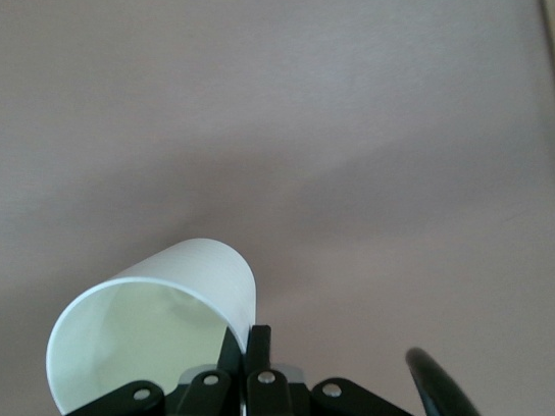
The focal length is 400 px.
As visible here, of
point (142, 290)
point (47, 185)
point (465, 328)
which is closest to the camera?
point (142, 290)

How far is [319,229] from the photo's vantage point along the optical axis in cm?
32.1

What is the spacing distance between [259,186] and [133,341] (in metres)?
0.165

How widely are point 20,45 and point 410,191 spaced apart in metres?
0.316

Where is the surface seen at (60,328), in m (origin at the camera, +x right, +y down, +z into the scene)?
(-0.071, 0.039, 0.128)

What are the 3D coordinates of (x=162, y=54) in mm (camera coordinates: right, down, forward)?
(-85, -114, 289)

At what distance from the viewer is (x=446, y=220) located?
12.62 inches

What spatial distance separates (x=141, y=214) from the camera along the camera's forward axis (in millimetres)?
315

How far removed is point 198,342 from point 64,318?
0.086m

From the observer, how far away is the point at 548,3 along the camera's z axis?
0.281m

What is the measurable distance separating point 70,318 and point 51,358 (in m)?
0.013

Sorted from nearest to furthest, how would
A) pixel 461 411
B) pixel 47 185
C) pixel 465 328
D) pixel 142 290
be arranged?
pixel 461 411 < pixel 142 290 < pixel 47 185 < pixel 465 328

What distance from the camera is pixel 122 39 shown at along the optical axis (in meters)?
0.287

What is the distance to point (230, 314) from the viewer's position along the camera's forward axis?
0.139 metres

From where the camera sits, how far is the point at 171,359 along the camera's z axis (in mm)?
185

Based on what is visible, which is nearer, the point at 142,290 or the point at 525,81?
the point at 142,290

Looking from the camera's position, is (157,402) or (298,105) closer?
(157,402)

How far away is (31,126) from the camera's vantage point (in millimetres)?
299

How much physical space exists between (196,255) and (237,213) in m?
0.143

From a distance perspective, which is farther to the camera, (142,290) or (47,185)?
(47,185)

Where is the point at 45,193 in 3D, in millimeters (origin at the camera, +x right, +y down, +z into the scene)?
(-185, -12, 310)

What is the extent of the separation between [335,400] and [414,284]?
0.813 feet

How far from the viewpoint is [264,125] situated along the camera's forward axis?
0.992ft
